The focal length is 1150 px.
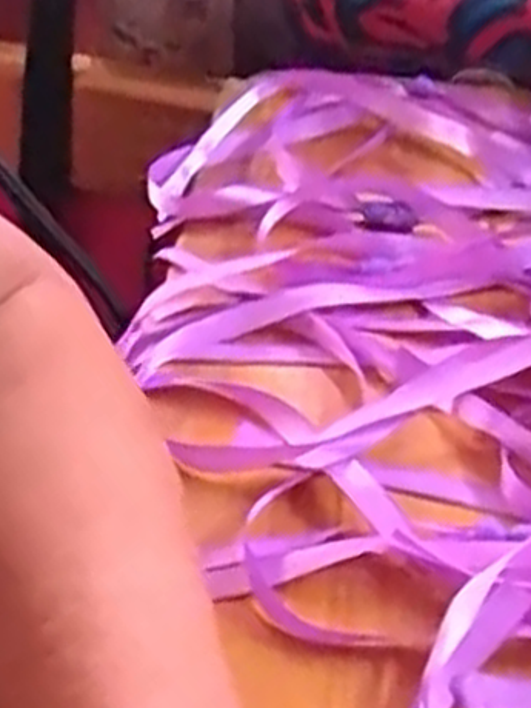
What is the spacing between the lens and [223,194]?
0.46 metres

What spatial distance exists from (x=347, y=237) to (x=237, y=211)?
0.147 feet

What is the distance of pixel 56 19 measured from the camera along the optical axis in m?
0.57

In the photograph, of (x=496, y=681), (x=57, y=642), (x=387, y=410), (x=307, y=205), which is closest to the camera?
(x=57, y=642)

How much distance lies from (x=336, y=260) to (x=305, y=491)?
117 millimetres

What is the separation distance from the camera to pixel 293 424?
0.36 metres

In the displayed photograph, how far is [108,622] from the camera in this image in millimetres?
213

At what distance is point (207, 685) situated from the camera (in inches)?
8.31

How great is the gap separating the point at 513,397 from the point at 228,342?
0.320 ft

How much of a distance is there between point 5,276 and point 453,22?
30.3 centimetres

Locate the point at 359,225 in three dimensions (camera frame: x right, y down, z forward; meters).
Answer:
(0.036, -0.048, 0.445)

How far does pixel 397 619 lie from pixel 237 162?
0.25 m

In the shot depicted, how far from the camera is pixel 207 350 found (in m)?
0.39

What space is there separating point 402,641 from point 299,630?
28 millimetres

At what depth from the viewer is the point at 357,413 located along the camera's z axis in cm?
36.1

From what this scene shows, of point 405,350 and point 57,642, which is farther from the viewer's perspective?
point 405,350

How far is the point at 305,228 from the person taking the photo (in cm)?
44.5

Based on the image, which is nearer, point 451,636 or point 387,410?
point 451,636

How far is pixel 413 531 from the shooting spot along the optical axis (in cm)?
31.1

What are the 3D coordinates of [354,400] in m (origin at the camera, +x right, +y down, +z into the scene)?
(0.029, 0.016, 0.377)

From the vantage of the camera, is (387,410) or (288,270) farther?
(288,270)

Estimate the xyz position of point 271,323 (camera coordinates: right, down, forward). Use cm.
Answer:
(0.2, -1.0, 39.9)

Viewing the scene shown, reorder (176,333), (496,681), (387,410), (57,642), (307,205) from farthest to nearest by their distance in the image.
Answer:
(307,205)
(176,333)
(387,410)
(496,681)
(57,642)
